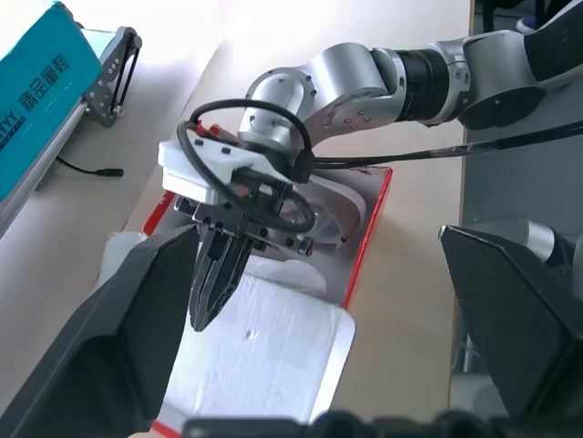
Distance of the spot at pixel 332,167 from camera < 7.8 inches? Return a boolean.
false
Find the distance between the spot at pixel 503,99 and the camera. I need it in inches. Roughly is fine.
About 12 inches from the camera.
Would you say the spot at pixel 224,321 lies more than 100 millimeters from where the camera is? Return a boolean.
true
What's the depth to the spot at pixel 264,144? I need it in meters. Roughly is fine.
0.26 meters or so.
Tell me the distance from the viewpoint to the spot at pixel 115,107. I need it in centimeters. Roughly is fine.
Roughly 50 centimeters from the viewpoint.
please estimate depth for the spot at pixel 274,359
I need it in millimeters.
298 millimeters, roughly.
